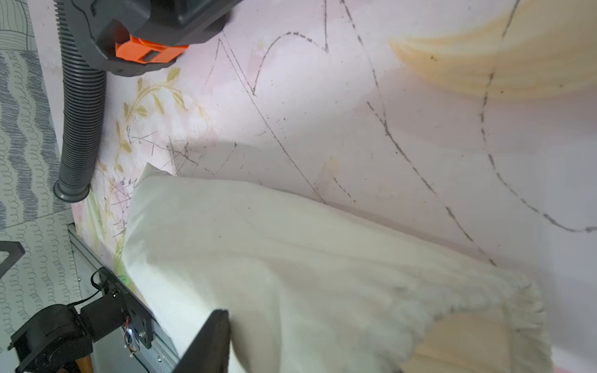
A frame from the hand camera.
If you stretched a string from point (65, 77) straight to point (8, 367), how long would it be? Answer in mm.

about 423 millimetres

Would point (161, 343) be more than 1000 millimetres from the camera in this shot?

nope

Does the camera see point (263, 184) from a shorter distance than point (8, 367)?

yep

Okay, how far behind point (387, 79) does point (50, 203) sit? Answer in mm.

about 482 millimetres

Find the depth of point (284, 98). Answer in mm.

about 208 millimetres

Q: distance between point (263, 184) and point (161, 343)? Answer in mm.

about 405 millimetres

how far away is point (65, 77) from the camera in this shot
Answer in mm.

about 336 millimetres

